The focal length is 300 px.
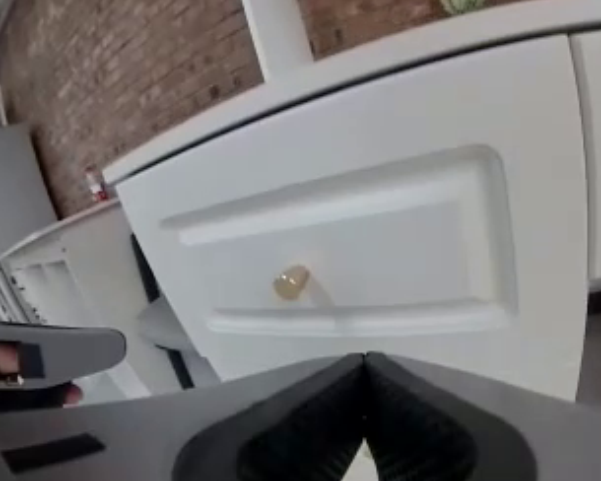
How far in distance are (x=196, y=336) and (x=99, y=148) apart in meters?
1.662

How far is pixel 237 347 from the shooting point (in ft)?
1.028

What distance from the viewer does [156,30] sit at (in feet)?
3.333

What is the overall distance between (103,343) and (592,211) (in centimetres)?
32.8

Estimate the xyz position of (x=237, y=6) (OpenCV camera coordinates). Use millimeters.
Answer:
(-242, -758, 824)

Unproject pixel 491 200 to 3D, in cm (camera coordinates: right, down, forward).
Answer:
(10.7, -2.1, 14.5)

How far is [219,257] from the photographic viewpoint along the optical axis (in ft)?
0.857

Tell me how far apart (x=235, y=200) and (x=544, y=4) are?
0.232 m

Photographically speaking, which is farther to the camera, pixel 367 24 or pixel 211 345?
pixel 367 24

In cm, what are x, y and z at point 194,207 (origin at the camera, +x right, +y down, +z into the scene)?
(-9.0, -2.6, 25.0)

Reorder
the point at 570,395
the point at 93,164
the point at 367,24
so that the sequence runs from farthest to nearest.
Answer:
the point at 93,164 → the point at 367,24 → the point at 570,395

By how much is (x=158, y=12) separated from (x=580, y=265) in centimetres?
146.0

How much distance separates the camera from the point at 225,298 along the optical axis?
0.283 m

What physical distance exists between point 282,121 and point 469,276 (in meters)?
0.156

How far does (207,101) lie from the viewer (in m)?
1.038

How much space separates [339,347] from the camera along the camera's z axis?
24.5 centimetres

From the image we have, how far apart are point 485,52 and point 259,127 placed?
14.4 cm

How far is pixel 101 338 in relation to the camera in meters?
0.199

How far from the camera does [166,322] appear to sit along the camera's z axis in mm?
694

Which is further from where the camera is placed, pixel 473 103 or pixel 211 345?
pixel 211 345

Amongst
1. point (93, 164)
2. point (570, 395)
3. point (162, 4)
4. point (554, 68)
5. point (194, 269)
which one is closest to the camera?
point (554, 68)

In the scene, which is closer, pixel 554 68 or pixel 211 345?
pixel 554 68

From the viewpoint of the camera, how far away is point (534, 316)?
0.522ft
